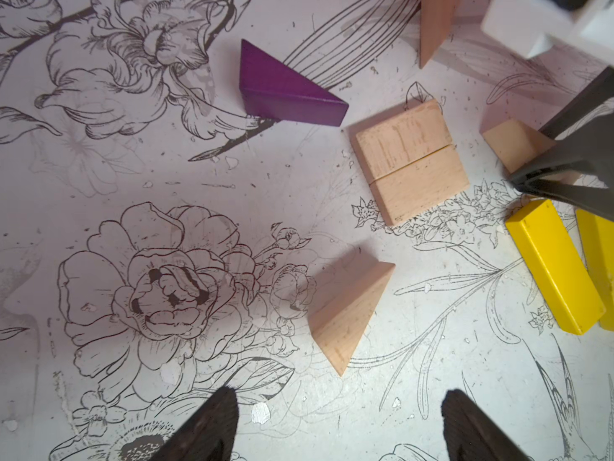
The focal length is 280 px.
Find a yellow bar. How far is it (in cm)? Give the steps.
Location: (538, 231)
Endpoints: (524, 206), (589, 328)
Apparent size = √((589 - 524)² + (328 - 206)²) = 138 px
Actual size ≈ 9.5 cm
Depth = focal length · actual size / apparent size = 280 · 9.5 / 138 = 19.3 cm
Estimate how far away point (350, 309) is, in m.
0.154
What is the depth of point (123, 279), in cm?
16.0
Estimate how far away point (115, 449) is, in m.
0.158
